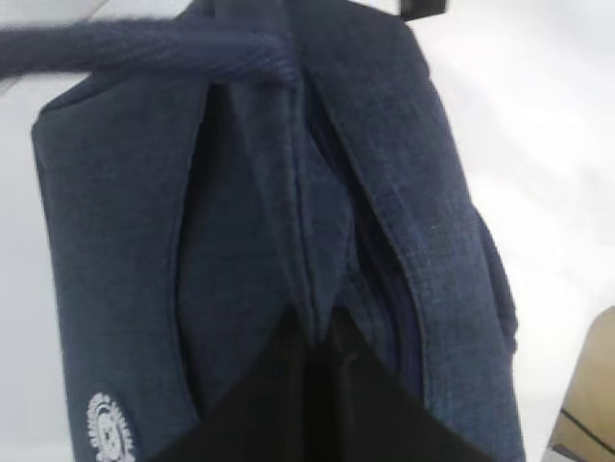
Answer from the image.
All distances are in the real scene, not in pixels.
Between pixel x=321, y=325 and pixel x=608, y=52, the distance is 65 cm.
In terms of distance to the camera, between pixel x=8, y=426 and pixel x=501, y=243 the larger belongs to pixel x=501, y=243.
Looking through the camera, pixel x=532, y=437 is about 41 cm away.
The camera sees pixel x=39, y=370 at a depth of 36 cm.
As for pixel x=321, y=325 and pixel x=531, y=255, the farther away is pixel x=531, y=255.
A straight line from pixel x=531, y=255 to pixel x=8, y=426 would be 47 cm long.
